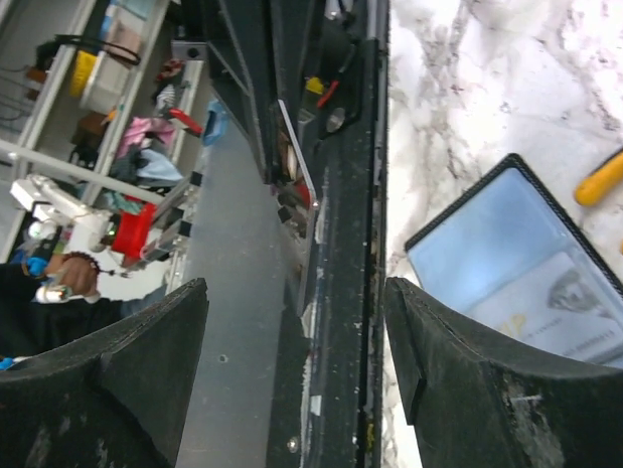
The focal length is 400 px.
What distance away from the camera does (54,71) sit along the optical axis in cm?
188.4

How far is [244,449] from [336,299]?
0.648ft

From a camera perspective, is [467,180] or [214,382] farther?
[214,382]

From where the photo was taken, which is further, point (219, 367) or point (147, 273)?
point (147, 273)

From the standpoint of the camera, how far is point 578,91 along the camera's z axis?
0.785 feet

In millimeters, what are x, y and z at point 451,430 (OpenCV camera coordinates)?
(31, 43, 86)

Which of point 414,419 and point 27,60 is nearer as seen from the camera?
point 414,419

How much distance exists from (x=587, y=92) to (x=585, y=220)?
0.271 feet

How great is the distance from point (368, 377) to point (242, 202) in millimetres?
385

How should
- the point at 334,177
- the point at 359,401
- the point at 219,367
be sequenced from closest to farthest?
the point at 359,401 → the point at 334,177 → the point at 219,367

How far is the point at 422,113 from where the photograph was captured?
0.351 m

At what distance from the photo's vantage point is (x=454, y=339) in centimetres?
8.6

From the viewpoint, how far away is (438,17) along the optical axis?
1.216ft

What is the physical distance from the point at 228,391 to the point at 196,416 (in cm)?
9.4

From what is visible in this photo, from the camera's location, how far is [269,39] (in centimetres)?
16.4

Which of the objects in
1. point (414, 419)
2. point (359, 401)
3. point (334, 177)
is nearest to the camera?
point (414, 419)

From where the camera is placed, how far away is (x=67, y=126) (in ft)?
6.927

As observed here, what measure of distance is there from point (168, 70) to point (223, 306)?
2552 millimetres

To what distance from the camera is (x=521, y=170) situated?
253 millimetres

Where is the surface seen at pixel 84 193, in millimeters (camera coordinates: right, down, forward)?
(-1182, -209, 2039)

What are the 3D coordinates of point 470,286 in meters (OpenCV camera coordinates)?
(0.105, 0.035, 0.259)

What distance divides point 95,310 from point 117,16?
1.878 m

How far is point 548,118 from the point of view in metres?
0.251
